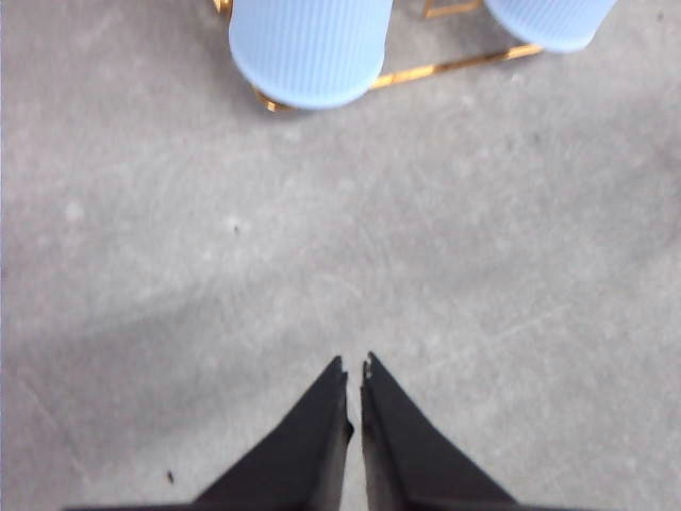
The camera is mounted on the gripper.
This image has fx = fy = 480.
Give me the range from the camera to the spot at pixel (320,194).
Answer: 28.8 cm.
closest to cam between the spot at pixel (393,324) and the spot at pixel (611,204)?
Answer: The spot at pixel (393,324).
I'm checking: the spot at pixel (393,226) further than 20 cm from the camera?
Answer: Yep.
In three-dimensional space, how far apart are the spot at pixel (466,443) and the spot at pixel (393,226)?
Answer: 12.8 cm.
